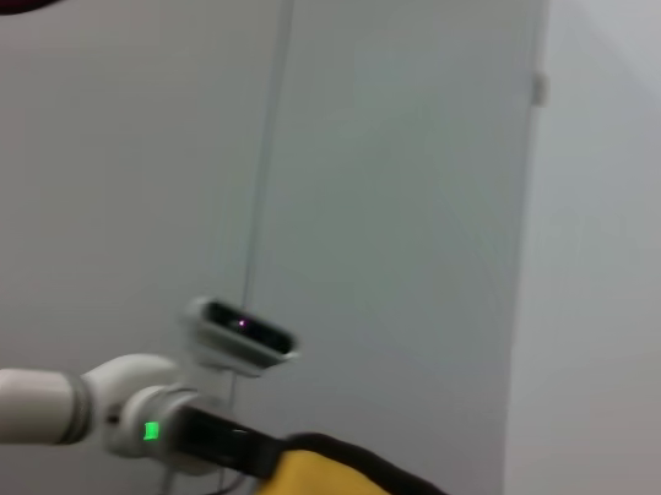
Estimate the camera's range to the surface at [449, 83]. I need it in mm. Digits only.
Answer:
1073
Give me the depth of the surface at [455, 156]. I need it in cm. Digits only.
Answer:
106.6
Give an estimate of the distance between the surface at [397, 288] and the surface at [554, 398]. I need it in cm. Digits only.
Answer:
25.9
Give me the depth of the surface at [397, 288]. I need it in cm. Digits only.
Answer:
99.7
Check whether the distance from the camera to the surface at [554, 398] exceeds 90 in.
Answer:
no
